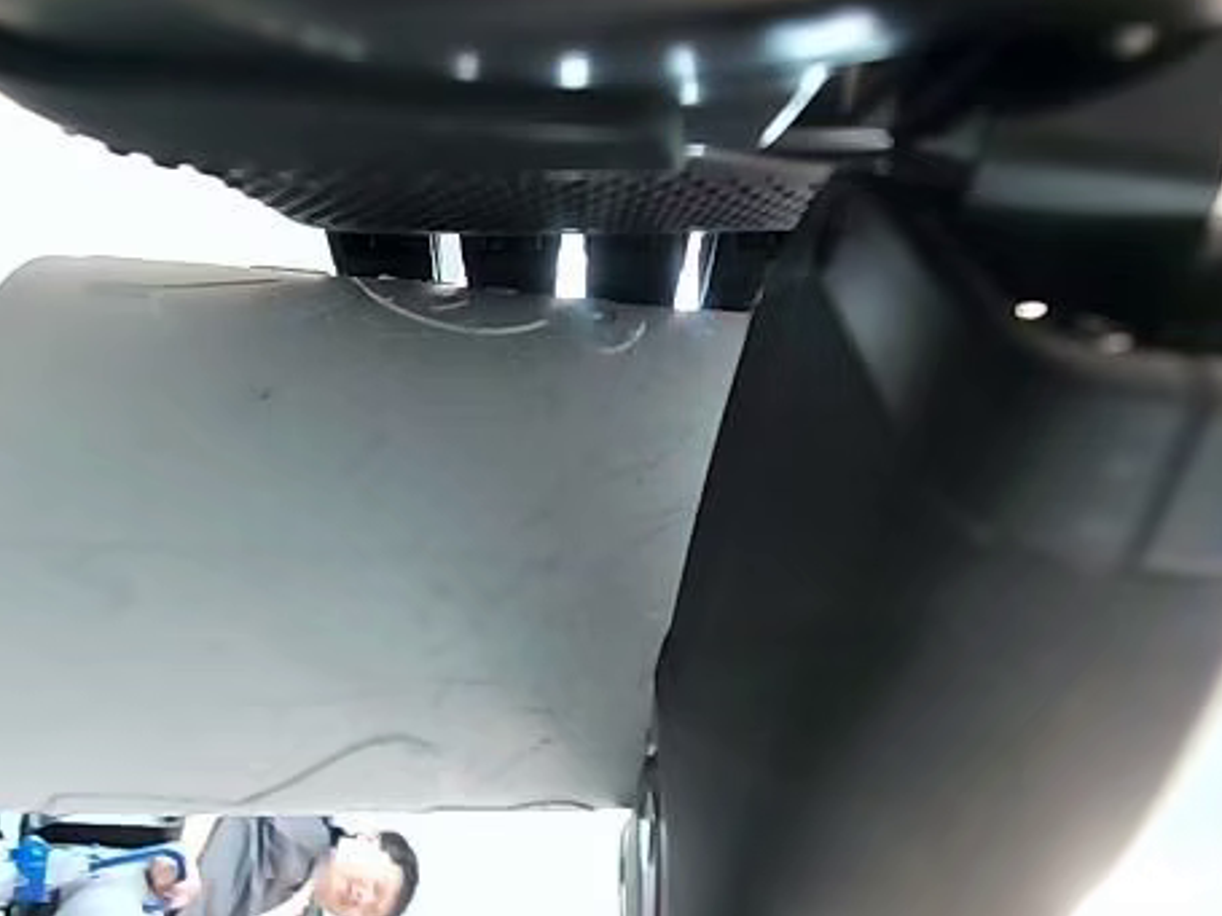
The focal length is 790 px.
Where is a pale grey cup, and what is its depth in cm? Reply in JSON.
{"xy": [323, 541], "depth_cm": 8.1}
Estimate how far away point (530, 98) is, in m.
0.05
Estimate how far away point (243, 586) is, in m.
0.08
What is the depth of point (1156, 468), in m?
0.04
